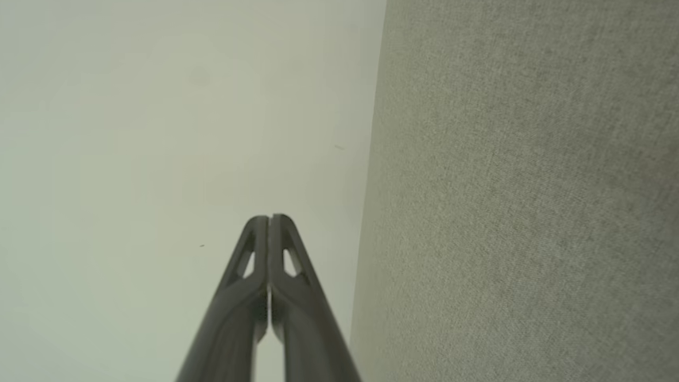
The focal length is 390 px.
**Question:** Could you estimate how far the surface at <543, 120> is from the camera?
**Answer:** 19.1 centimetres

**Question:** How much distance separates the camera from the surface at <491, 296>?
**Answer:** 22.5 centimetres

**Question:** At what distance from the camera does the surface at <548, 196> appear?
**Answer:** 18.9 centimetres

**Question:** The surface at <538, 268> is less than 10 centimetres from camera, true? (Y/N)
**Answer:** N

